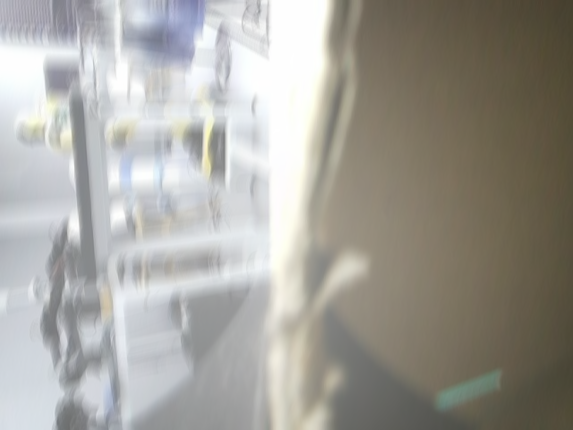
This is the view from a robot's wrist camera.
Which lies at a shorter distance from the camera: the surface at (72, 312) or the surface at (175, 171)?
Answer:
surface at (72, 312)
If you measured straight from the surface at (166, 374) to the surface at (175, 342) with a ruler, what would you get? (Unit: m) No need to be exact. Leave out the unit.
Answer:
0.2
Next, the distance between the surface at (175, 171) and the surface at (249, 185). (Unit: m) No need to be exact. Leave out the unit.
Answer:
0.8
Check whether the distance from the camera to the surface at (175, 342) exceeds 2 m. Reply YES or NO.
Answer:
YES
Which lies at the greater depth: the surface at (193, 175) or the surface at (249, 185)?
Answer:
surface at (193, 175)
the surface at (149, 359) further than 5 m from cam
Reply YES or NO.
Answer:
NO
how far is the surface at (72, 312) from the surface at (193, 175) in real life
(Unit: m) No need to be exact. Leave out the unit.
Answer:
1.7
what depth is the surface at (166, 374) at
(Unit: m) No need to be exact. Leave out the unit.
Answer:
2.5
